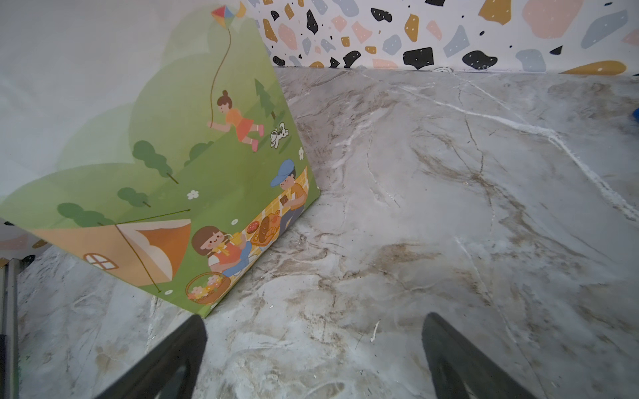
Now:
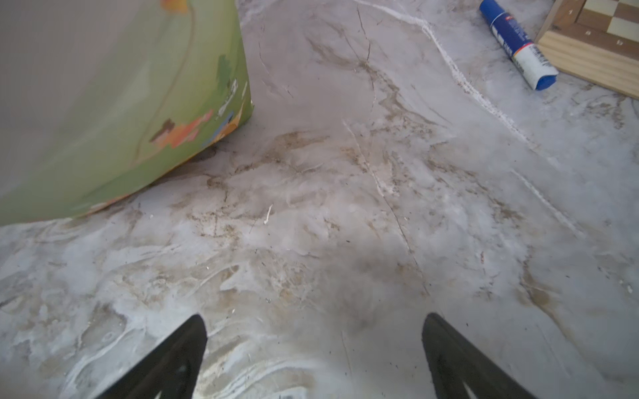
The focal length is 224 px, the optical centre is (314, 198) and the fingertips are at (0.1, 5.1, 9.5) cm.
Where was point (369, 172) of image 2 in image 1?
[493, 306]
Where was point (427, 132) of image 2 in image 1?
[573, 267]
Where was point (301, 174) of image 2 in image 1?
[410, 293]
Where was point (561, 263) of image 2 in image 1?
out of view
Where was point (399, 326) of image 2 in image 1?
out of view
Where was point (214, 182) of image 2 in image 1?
[324, 284]
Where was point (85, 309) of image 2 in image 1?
[215, 384]
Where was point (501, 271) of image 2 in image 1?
out of view
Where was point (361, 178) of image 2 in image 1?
[483, 312]
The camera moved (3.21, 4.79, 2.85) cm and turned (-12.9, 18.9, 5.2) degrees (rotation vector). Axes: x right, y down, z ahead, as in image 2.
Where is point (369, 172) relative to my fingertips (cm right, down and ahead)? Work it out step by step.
Same point in image 1: (493, 306)
Lens distortion: small, but non-square pixels can throw off triangulation
Estimated depth ≈ 20.9 cm
Right of the camera = (x - centre x) × depth / focal length = (369 - 314) × 20.9 / 224 = 5.1 cm
Down from the camera = (y - centre y) × depth / focal length = (172 - 198) × 20.9 / 224 = -2.4 cm
From the fingertips = (right, down, depth) - fingertips = (5.1, -2.4, 20.9) - (0.1, 5.1, 9.5) = (5.0, -7.5, 11.4) cm
If I closed now, would that point be between the fingertips? no
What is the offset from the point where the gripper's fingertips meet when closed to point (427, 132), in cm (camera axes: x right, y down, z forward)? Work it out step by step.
Same point in image 1: (573, 267)
Lens distortion: small, but non-square pixels can throw off triangulation
Estimated depth ≈ 22.0 cm
Right of the camera ≈ 11.1 cm
Down from the camera ≈ -6.1 cm
From the fingertips = (right, down, depth) - fingertips = (11.1, -6.1, 22.0) - (0.1, 5.1, 9.5) = (11.0, -11.2, 12.5) cm
If I closed now, would that point be between the fingertips? no
